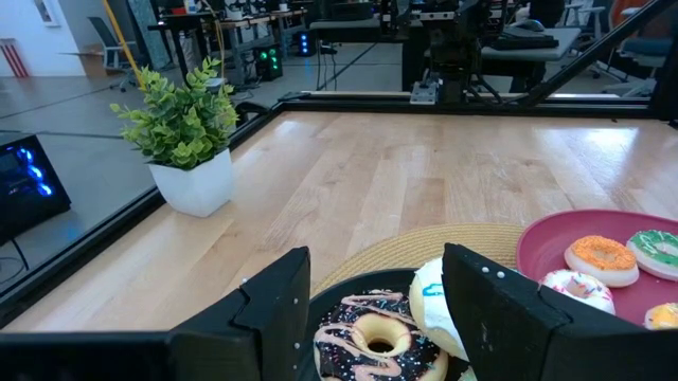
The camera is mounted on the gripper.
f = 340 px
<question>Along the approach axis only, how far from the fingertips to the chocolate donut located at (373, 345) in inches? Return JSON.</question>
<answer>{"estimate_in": 3.3}</answer>
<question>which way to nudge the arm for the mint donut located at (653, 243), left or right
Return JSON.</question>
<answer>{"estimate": "right"}</answer>
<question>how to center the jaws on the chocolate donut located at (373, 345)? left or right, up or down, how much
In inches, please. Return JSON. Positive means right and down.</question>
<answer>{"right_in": 0.4, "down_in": 4.6}</answer>
